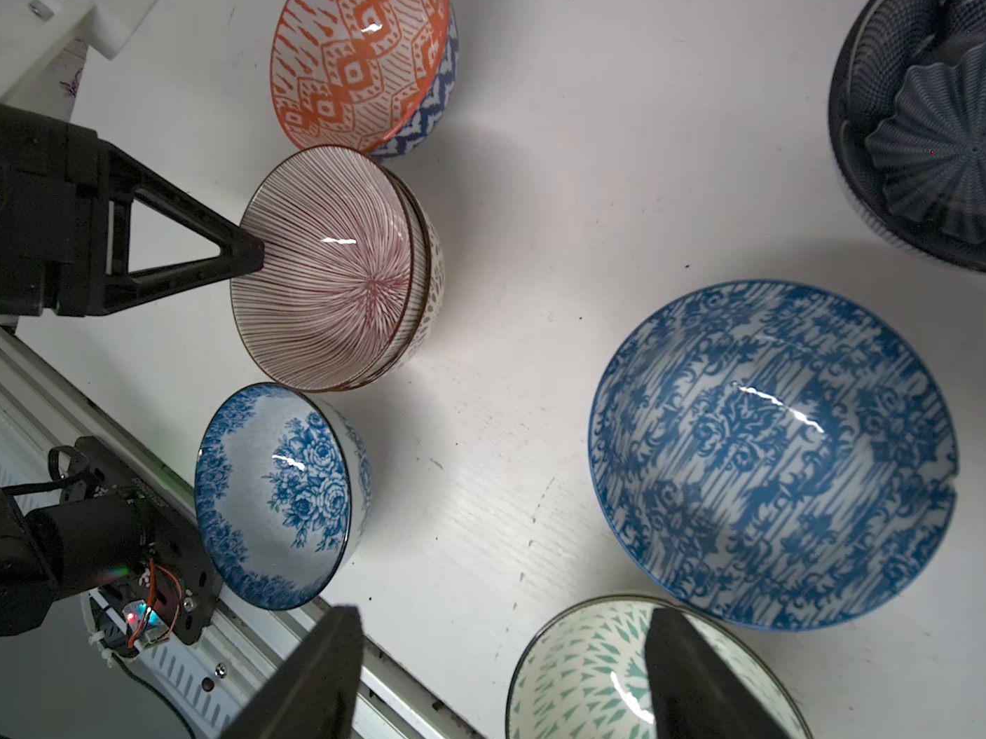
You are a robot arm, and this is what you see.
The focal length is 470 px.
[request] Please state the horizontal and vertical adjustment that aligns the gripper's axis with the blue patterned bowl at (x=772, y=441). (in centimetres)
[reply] 12.2 to the right and 3.3 down
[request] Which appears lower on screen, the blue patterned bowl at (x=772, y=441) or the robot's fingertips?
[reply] the robot's fingertips
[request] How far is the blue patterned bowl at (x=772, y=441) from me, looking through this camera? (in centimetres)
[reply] 20.8
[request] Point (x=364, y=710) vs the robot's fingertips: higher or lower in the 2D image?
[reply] lower
